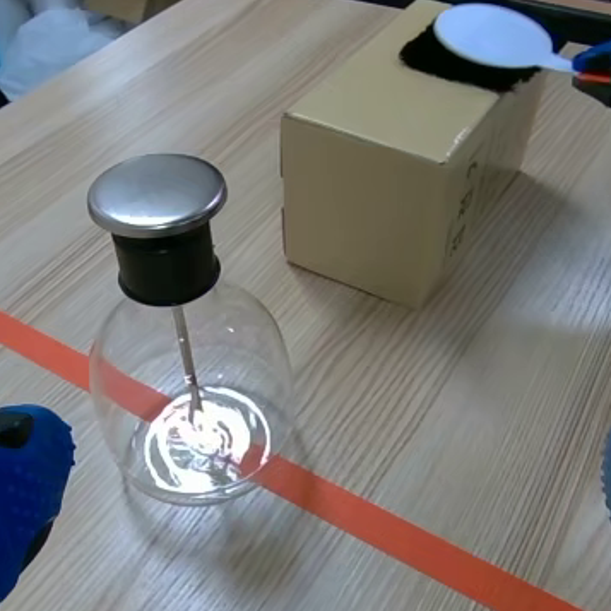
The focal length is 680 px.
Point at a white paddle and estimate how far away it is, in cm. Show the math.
Location: (488, 35)
Edges: (433, 27), (552, 44)
Size in pixels = sqrt((552 - 433)^2 + (44 - 27)^2) = 120 px
Physical size: about 6.8 cm
Depth = focal length * physical size / size in pixels = 680 * 6.8 / 120 = 38.5 cm
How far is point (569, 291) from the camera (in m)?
0.41
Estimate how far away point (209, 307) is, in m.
0.27
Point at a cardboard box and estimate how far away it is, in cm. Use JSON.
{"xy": [401, 154], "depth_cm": 34.1}
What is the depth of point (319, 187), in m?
0.39
